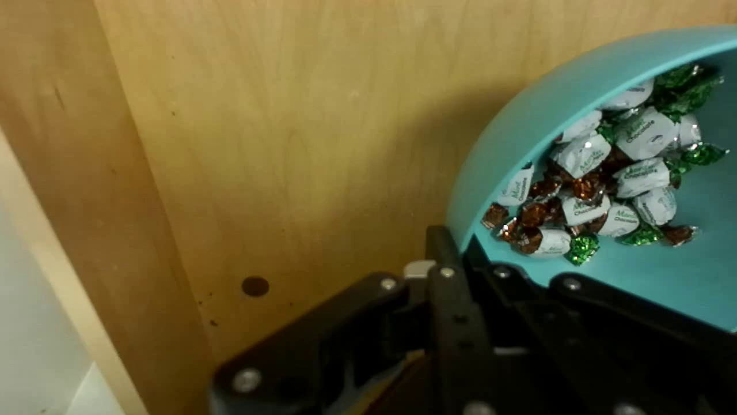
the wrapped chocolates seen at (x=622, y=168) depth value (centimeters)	22.7
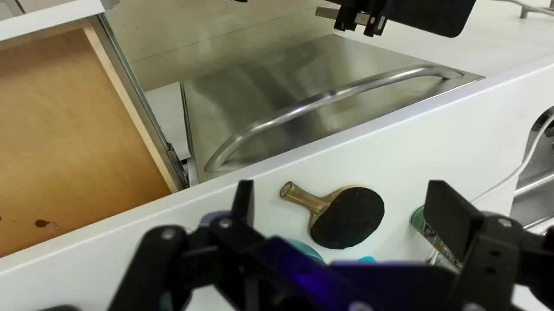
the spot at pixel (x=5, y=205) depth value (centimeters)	58.4
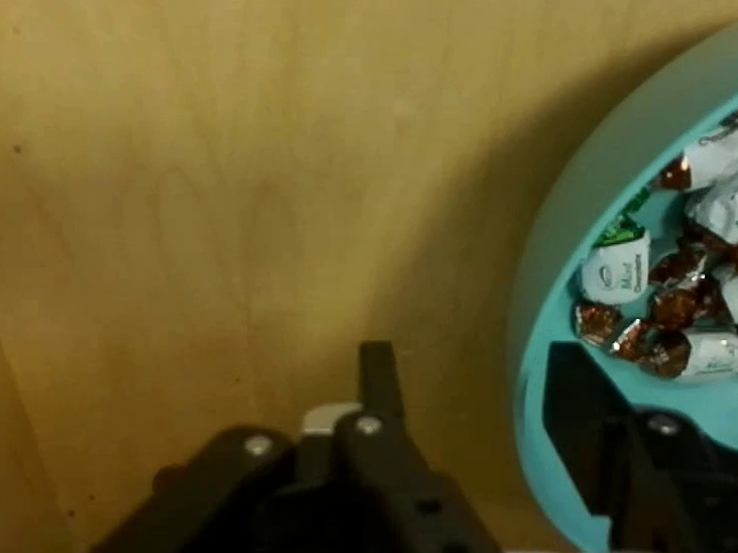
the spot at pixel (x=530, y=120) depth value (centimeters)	20.5
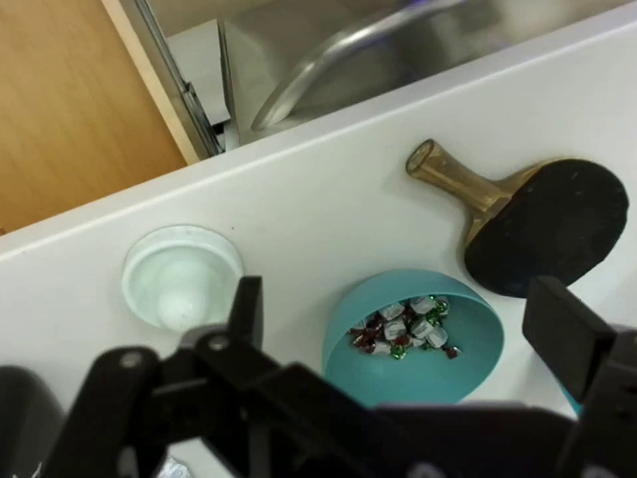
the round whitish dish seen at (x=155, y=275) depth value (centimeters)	40.8
